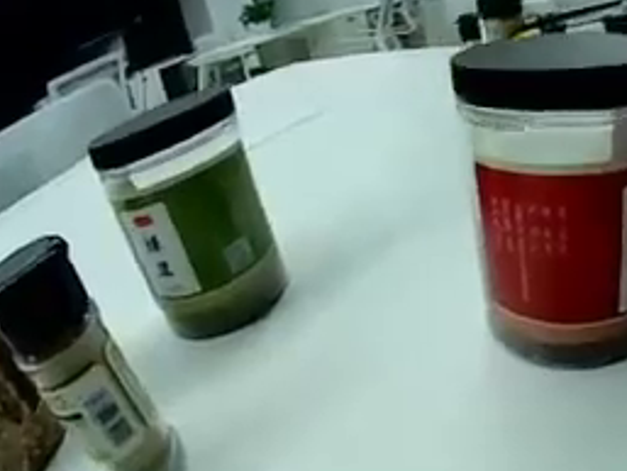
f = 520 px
camera-to-surface at (35,406) distance = 0.229m
camera-to-surface at (467,274) distance = 0.264m
camera-to-surface at (150,125) distance = 0.239m
camera-to-surface at (250,352) distance = 0.260m
camera-to-surface at (252,350) distance = 0.263m
camera-to-surface at (157,438) distance = 0.192m
the surface at (176,40) depth value = 5.522m
the surface at (176,40) distance from the surface at (35,406) = 5.971m
